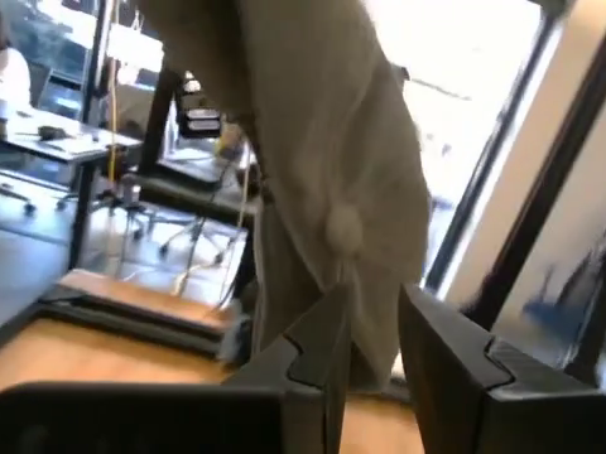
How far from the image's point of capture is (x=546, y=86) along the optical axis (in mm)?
2977

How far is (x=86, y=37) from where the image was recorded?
3239mm

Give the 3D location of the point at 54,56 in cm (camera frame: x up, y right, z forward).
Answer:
(132.0, -191.0, 323.7)

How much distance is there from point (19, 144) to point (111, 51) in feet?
5.749

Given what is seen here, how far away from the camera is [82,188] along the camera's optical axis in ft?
7.874

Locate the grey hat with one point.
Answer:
(321, 189)

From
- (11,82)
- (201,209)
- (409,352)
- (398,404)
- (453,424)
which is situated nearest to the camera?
(453,424)

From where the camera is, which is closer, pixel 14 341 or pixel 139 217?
pixel 14 341

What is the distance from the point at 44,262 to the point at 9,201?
99.9cm

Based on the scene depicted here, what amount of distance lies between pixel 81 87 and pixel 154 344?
3.292 meters

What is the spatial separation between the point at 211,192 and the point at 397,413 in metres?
0.753

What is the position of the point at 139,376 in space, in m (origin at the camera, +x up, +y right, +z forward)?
(-0.236, -0.257, 0.652)

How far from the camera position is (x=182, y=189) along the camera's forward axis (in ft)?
3.712

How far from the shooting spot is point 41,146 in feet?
5.961

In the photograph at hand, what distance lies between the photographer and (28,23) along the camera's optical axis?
3149 millimetres

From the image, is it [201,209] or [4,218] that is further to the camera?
[4,218]

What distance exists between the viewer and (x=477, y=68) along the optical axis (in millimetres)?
3324

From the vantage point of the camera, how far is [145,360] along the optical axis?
68.9 cm
